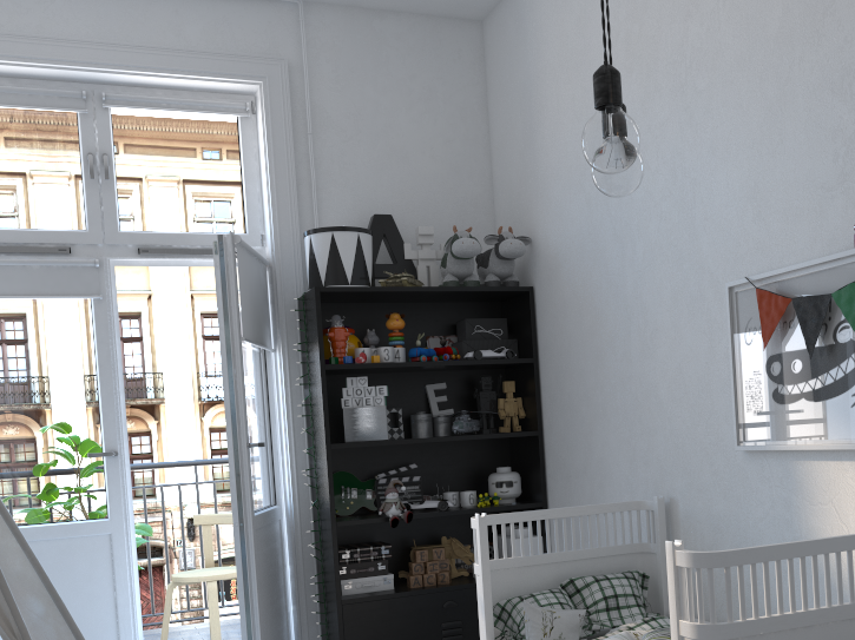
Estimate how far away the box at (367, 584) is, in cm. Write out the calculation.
Edges: (341, 587), (393, 581)
Real size ≈ 21.5 cm
Size in the image = sqrt((393 - 341)^2 + (587 - 581)^2) = 52 px
Focal length ≈ 1050 px
Depth = focal length * real size / size in the image = 1050 * 21.5 / 52 = 434.1 cm
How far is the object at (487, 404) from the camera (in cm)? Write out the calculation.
Edges: (488, 375), (485, 433)
Real size ≈ 24.8 cm
Size in the image = sqrt((488 - 485)^2 + (433 - 375)^2) = 58 px
Depth = focal length * real size / size in the image = 1050 * 24.8 / 58 = 449.0 cm
